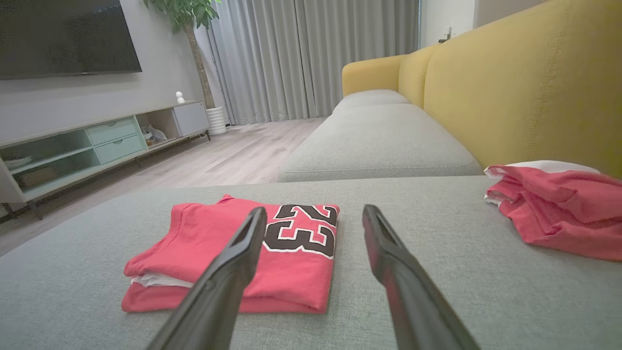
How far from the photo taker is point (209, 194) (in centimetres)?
47.7

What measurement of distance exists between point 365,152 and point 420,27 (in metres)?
3.08

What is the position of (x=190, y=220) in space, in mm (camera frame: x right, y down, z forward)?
(-149, 33, 293)

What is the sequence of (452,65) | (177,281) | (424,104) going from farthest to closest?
(424,104), (452,65), (177,281)

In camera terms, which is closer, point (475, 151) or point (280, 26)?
point (475, 151)

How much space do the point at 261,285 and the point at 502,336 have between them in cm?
19.0

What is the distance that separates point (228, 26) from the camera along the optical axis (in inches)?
133.63

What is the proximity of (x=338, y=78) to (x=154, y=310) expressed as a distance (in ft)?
12.03

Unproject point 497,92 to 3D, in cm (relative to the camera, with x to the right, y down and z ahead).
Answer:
(46.5, -25.5, 58.2)

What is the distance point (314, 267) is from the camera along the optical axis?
0.708ft

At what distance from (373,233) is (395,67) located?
279.6 cm

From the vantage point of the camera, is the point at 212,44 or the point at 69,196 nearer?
the point at 69,196

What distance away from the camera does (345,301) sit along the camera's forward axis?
0.687ft

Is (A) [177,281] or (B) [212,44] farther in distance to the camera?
(B) [212,44]

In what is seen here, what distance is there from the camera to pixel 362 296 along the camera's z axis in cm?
21.1

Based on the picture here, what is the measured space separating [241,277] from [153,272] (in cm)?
21.2

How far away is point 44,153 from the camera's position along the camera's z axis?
1.55 m

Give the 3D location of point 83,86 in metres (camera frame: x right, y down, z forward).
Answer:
(-1.939, -0.918, 1.942)

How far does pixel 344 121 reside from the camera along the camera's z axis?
1047 mm

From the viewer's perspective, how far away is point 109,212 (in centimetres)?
47.1

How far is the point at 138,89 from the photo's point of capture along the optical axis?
7.971ft

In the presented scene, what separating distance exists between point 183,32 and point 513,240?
3.98 metres

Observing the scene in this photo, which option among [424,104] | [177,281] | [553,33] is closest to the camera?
[177,281]
